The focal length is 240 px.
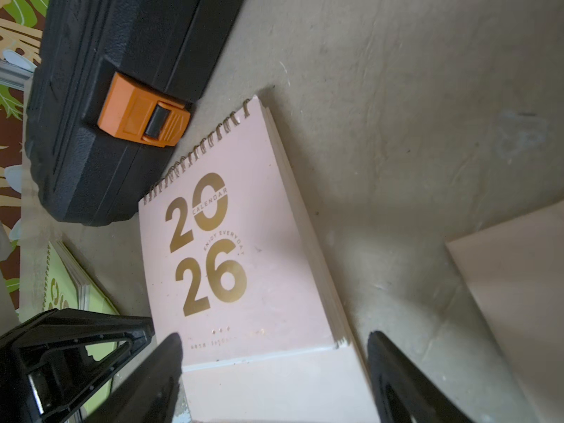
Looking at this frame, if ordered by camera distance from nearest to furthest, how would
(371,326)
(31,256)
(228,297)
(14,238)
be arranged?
(371,326)
(228,297)
(31,256)
(14,238)

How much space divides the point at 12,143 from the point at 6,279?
289 mm

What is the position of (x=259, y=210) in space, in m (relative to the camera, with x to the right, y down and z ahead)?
(-0.013, 0.000, 0.138)

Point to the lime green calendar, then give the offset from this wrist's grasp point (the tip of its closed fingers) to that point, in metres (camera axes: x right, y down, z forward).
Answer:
(90, 293), offset (-0.231, 0.042, 0.185)

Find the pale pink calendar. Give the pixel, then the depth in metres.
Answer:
(237, 256), 0.145 metres

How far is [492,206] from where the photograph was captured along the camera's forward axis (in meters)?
0.10

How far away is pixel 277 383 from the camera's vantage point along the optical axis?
0.492 ft

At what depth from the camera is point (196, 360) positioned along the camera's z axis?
16.4cm

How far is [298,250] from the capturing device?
12.4cm

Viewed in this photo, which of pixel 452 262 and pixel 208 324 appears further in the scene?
pixel 208 324

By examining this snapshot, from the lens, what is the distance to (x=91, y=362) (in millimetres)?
189

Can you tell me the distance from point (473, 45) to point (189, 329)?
215 mm

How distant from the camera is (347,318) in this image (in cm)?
12.8

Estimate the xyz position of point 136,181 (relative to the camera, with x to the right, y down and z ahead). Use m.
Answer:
(-0.125, -0.024, 0.198)

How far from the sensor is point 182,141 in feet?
0.66

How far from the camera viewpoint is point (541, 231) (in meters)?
0.09

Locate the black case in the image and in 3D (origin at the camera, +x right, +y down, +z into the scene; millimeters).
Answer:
[112,110], at (-111, -62, 151)

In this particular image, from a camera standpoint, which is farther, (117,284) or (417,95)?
(117,284)

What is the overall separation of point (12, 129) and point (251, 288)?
738mm
